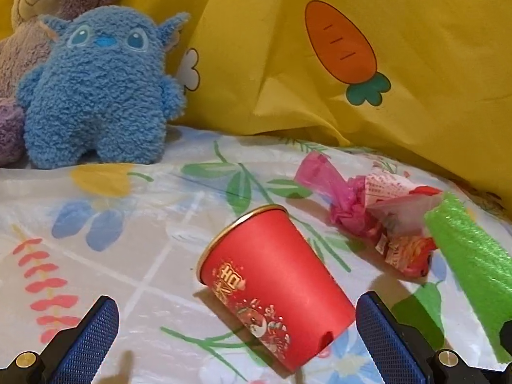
deeper of the red paper cup and the yellow carrot-print curtain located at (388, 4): yellow carrot-print curtain
greater camera distance (the purple teddy bear, the green sleeve): purple teddy bear
estimated depth of the blue plush (mm): 259
3D distance between the crumpled pink bag located at (331, 194) and the blue plush located at (100, 91) (mm): 249
